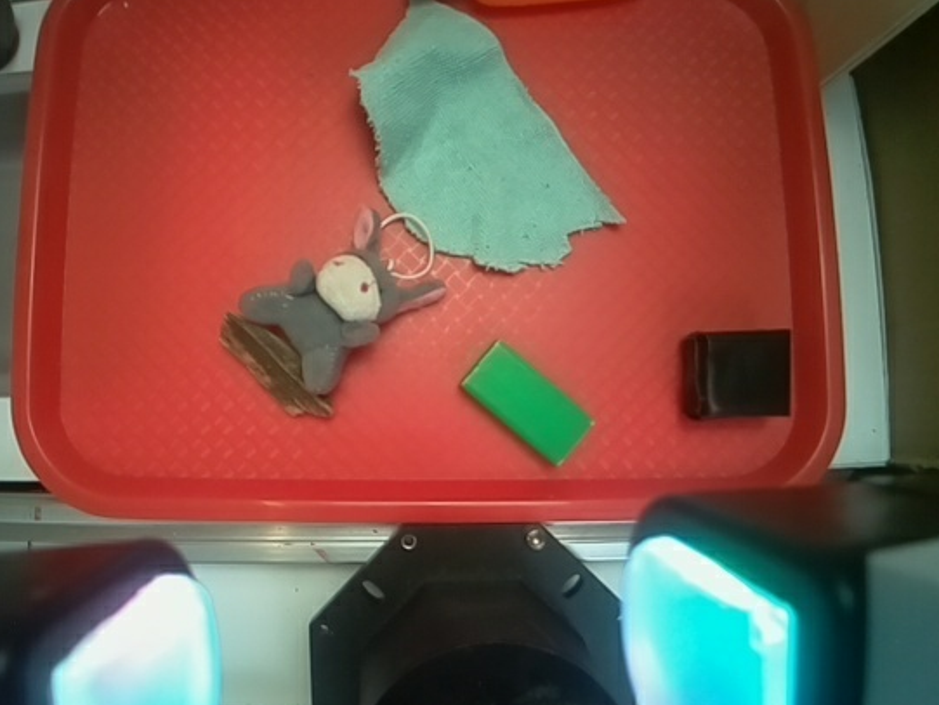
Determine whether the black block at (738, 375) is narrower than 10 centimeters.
Yes.
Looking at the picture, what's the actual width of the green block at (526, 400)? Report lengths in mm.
31 millimeters.
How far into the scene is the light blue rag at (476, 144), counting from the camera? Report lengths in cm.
28.6 centimeters.
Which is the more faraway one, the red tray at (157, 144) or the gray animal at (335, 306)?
The red tray.
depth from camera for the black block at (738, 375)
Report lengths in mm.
267 millimeters.
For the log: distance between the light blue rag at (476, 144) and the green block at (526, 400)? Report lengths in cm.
13.1 centimeters.
